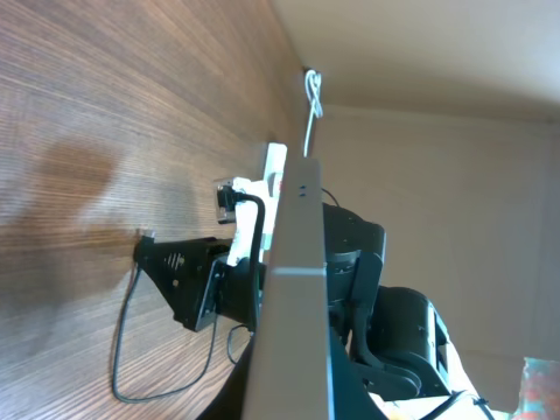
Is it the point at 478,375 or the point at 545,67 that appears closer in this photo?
the point at 545,67

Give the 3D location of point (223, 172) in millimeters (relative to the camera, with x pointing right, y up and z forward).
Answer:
(-80, 54, 543)

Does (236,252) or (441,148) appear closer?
(236,252)

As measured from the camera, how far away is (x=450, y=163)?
1.03 metres

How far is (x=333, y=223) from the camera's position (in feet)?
0.89

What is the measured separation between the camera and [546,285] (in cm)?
95.8

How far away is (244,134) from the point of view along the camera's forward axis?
60.0 cm

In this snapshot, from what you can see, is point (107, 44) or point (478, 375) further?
point (478, 375)

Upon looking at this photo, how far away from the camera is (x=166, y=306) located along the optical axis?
0.44 metres

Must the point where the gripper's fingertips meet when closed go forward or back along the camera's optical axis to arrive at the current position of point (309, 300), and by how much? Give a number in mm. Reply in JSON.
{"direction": "back", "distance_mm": 18}

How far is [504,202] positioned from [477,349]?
15.94 inches

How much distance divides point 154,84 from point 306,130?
660 millimetres

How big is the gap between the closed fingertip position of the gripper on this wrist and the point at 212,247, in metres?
0.24

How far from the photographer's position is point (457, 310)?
3.300ft

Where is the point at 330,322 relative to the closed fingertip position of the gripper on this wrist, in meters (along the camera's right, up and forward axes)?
(0.035, -0.052, 0.193)

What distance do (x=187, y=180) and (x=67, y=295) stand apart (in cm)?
19.0

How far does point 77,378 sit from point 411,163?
0.95 metres

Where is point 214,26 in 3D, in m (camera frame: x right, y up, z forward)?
(-0.079, 0.221, 0.457)

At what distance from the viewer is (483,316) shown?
3.247 ft

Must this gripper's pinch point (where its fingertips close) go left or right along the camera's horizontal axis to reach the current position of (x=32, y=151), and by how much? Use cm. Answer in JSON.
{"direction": "left", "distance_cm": 16.5}

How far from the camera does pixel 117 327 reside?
365mm

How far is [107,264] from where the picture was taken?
0.34m

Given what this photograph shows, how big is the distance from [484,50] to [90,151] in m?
0.72

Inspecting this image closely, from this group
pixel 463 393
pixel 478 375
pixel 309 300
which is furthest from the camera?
pixel 478 375

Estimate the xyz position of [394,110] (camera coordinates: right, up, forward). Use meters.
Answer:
(0.329, 0.285, 1.065)

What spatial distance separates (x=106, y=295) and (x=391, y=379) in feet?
0.82

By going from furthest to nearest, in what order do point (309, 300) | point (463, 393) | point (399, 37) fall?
1. point (399, 37)
2. point (463, 393)
3. point (309, 300)
